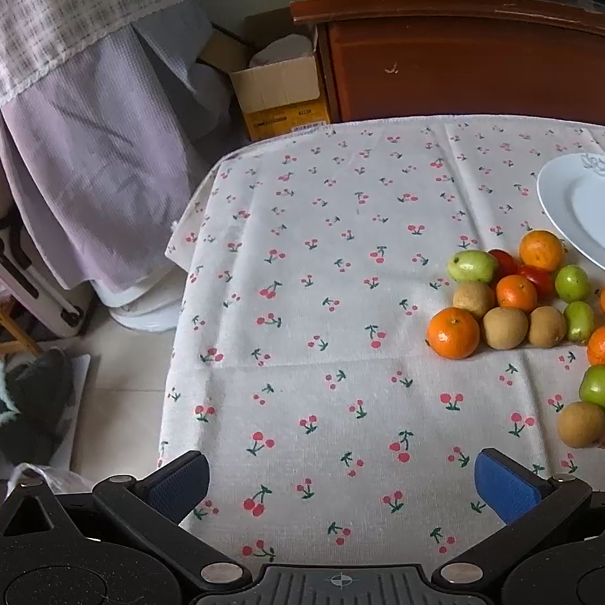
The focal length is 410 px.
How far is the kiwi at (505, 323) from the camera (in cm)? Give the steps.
True size ≈ 2.6 cm
Edges: (505, 307), (505, 349)
Apparent size = 349 - 307 = 42 px
Depth = focal length * true size / apparent size = 410 * 2.6 / 42 = 25.4 cm
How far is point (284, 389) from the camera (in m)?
0.256
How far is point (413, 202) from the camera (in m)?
0.343
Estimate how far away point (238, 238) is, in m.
0.342
